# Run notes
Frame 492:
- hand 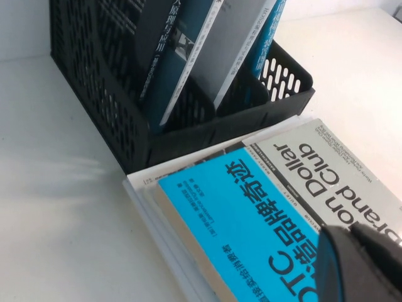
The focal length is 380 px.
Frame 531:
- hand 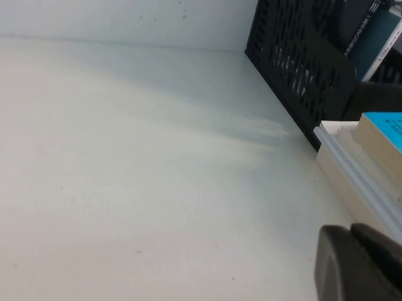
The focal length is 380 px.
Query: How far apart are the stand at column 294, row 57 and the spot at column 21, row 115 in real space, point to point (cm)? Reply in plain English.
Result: I'd say 32.1cm.
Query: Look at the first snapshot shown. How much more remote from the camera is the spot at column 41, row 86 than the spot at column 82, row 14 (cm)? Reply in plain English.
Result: Around 8.9cm deeper.
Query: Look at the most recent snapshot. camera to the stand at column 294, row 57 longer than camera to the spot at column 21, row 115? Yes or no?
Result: yes
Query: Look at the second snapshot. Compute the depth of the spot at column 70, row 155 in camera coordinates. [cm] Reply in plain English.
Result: About 34.9cm.
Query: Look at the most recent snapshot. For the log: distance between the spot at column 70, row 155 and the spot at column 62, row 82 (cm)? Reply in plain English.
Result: Around 13.4cm, point to point.
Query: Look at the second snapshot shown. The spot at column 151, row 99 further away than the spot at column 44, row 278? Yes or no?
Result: yes
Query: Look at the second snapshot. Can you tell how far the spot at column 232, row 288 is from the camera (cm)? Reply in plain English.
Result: The camera is 27.0cm from the spot at column 232, row 288.
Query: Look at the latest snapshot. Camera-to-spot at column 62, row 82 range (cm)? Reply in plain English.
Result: About 44.4cm from the camera.
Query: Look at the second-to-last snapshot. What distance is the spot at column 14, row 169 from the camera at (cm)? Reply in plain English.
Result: Depth: 41.3cm.
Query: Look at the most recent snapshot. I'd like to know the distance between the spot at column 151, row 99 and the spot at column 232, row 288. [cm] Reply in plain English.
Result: Around 25.6cm, point to point.
